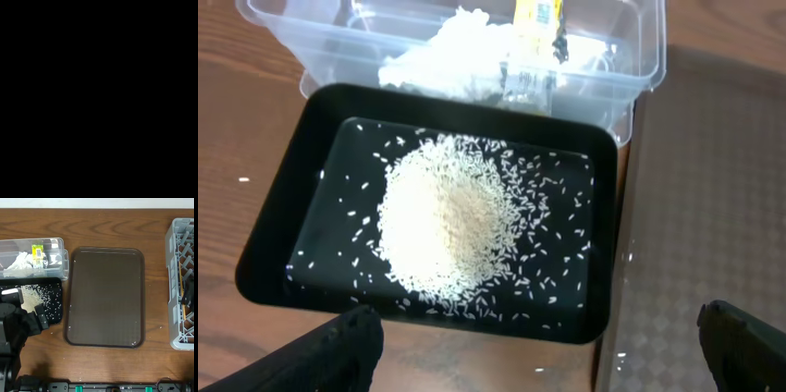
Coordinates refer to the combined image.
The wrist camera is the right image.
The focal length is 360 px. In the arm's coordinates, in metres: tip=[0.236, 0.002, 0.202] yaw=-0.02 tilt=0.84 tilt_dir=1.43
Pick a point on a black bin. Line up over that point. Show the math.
Black bin: pixel (287, 239)
Where the gripper would land: (501, 331)
Error right in the picture: about -0.178 m
Error up in the picture: about 0.068 m
Picture right, in the arm's axes = (cos(yaw), sin(yaw)) = (cos(-0.02), sin(-0.02)) = (1.000, -0.020)
Picture up, in the arm's axes = (-sin(yaw), cos(yaw)) = (0.020, 1.000)
Move = error right * picture right + error up * picture up = -0.178 * (1.000, -0.020) + 0.068 * (0.020, 1.000) = (-0.177, 0.072) m
New position = tip + move = (0.236, 0.002) + (-0.177, 0.072) = (0.059, 0.074) m
Distance to move = sqrt((-0.177)^2 + 0.072^2) = 0.191 m
Lined up before the move (within 0.02 m)? 0.191 >= 0.02, so no
